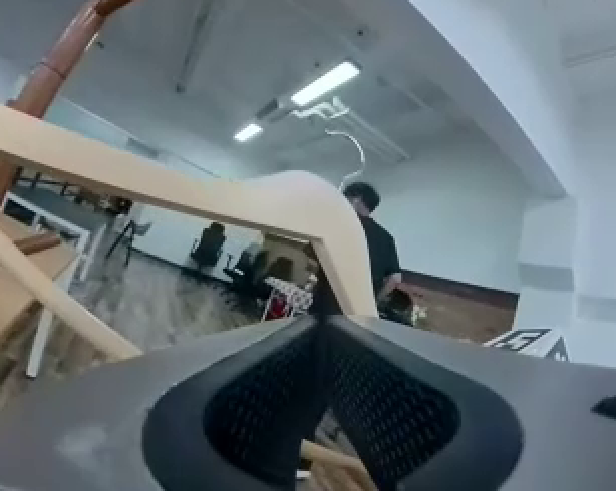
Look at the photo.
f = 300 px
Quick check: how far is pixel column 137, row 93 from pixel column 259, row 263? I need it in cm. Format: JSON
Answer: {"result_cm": 381}
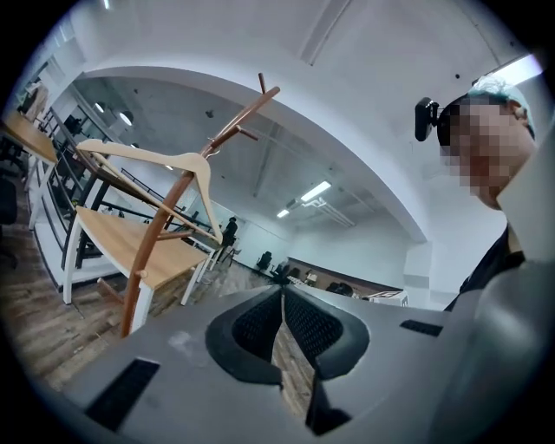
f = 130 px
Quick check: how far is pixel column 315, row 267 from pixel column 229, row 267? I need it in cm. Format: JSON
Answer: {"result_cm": 305}
